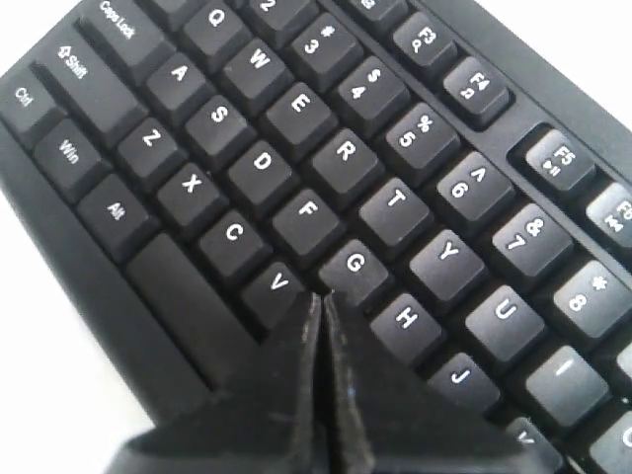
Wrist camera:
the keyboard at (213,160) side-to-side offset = left: 3.0 cm
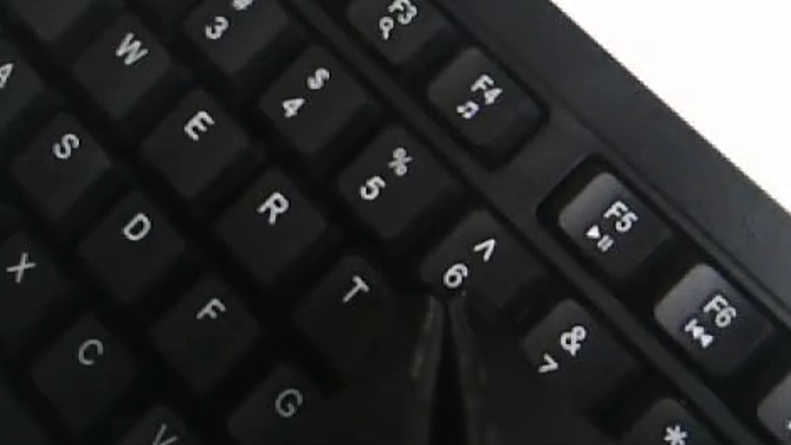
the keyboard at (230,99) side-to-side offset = left: 3.5 cm
